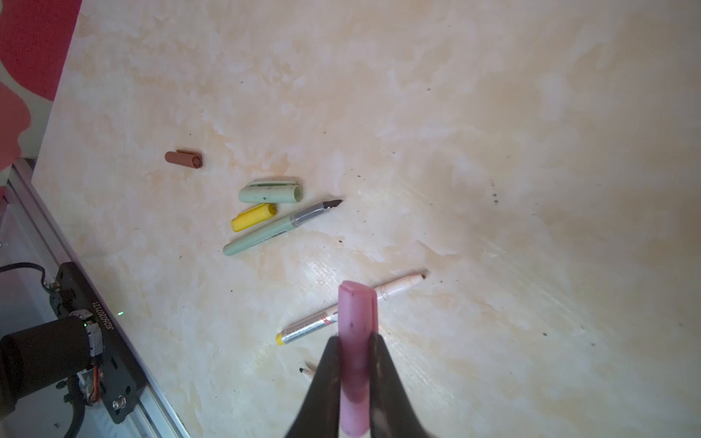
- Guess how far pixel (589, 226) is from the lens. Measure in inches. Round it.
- 5 in
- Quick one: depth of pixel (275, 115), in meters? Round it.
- 0.21 m
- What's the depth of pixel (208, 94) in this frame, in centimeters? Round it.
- 23 cm
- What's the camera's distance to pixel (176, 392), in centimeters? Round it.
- 26 cm
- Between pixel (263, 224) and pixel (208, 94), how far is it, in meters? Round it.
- 0.13 m
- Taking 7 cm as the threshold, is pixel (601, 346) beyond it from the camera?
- Yes
